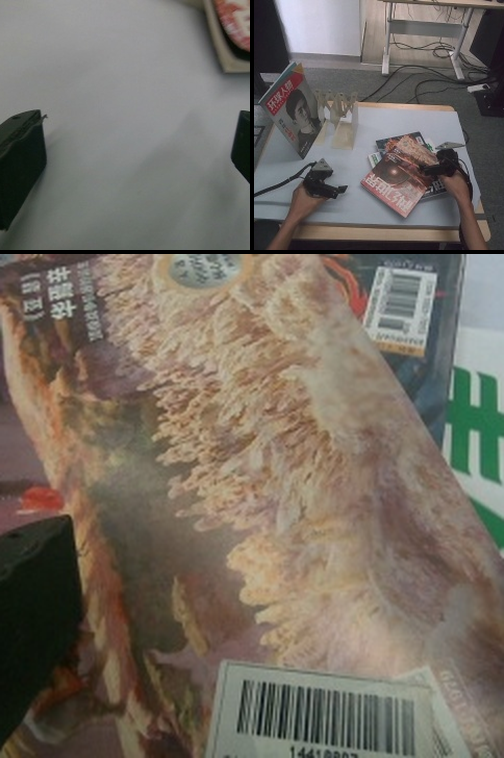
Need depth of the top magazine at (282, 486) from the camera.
roughly 0.096 m
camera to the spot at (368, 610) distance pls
roughly 0.083 m
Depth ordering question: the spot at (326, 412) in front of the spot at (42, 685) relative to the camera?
no
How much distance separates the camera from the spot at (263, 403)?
roughly 0.107 m
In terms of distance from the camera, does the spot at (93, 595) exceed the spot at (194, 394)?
no
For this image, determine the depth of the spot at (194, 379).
roughly 0.115 m
